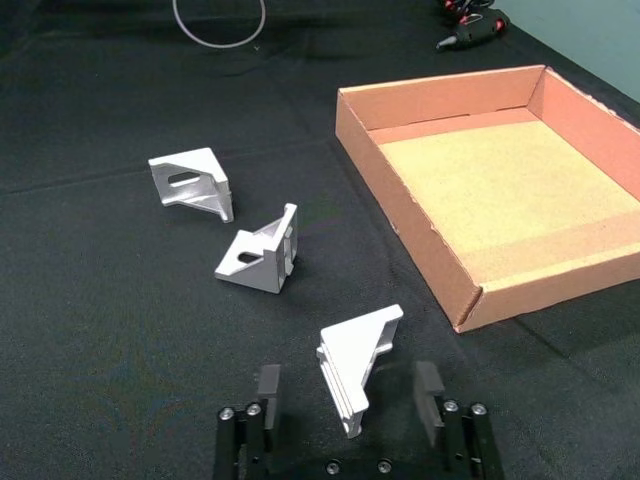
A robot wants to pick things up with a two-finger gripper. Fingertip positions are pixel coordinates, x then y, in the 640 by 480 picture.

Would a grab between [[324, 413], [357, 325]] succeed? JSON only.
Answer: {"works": false, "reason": "finger_hits_object"}

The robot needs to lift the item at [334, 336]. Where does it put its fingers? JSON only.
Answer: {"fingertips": [[297, 346], [389, 386]]}

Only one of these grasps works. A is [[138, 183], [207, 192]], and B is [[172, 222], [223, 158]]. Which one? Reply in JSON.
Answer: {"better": "B", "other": "finger_hits_object"}

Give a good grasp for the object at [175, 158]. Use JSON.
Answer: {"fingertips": [[142, 220], [240, 167]]}

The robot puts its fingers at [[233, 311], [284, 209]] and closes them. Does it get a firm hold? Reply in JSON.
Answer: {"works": true}

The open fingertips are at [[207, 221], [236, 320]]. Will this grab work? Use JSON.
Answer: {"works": false, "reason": "slips"}

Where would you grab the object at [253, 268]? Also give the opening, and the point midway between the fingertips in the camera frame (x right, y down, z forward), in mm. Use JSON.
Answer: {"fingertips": [[256, 210], [297, 307]], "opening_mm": 76, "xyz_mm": [-26, 8, 229]}

